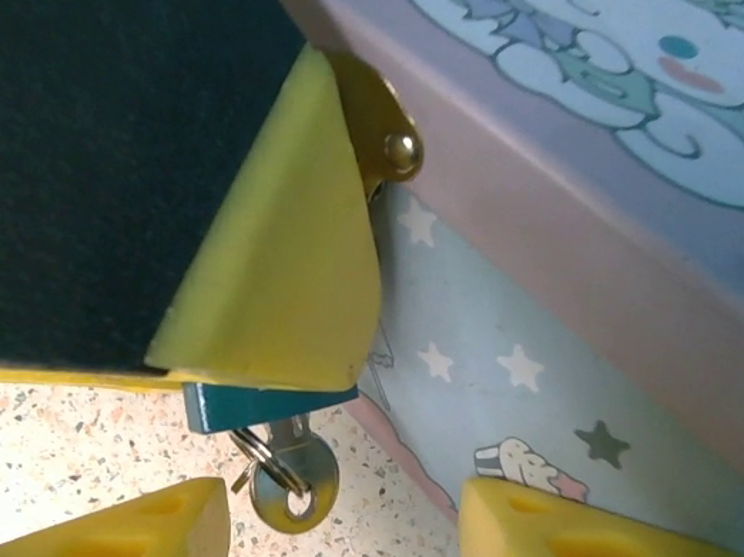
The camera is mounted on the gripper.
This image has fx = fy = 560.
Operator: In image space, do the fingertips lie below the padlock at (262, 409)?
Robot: Yes
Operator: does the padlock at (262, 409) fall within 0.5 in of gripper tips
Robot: No
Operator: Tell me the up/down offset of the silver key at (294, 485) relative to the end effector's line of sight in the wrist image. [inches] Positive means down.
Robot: -0.5
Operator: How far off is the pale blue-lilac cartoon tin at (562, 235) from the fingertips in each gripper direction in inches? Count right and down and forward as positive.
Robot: (0.9, -2.1, -0.6)
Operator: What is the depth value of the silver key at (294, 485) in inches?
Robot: 3.1
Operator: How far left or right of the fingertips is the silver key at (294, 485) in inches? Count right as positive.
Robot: -0.3
